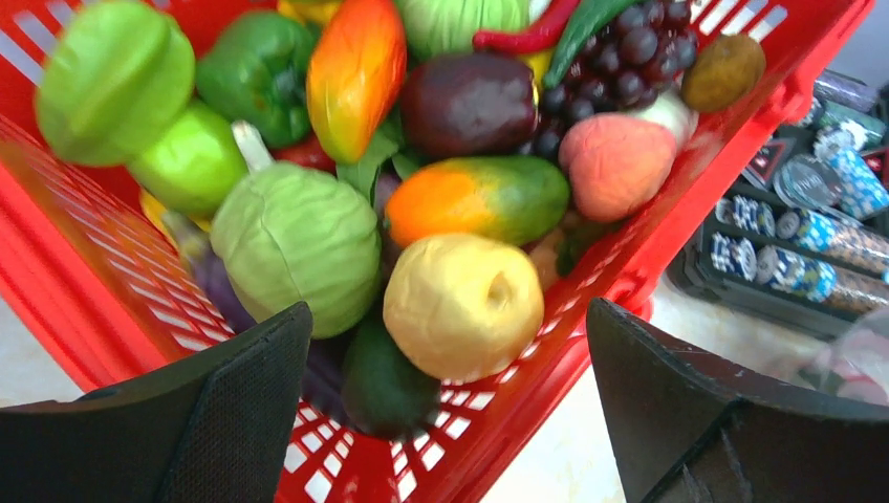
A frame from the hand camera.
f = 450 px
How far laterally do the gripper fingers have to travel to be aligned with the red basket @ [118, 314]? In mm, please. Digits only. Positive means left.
115
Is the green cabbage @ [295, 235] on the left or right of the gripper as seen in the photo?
left
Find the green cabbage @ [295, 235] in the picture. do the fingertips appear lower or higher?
lower
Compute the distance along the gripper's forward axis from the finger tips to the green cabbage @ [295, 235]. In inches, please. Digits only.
2.5
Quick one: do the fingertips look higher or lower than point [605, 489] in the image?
higher
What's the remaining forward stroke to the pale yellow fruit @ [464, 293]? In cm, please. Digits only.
2.5
